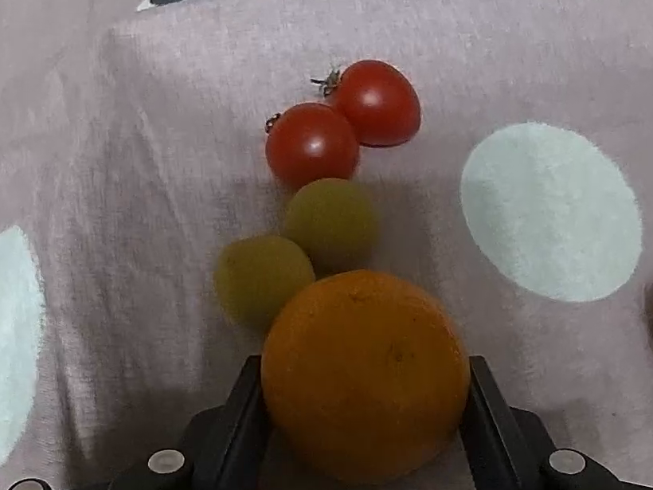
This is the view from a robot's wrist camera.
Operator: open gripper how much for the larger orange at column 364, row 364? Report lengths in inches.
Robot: 1.6 in
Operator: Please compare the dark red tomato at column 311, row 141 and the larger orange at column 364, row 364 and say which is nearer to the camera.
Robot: the larger orange
